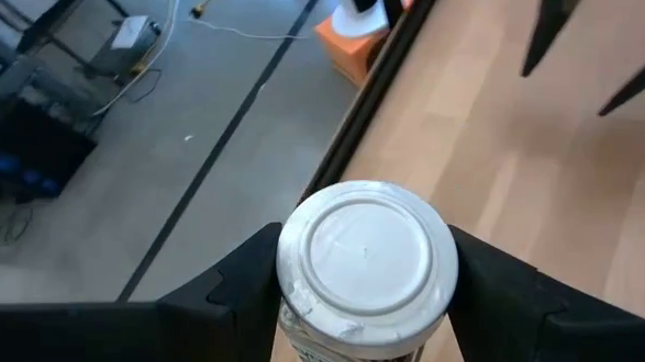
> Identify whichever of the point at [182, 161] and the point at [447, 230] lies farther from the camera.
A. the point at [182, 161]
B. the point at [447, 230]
A
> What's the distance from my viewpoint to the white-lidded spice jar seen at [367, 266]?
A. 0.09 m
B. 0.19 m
A
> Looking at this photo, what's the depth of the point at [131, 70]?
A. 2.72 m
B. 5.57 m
A
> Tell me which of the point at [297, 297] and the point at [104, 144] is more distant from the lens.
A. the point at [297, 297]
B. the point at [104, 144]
B
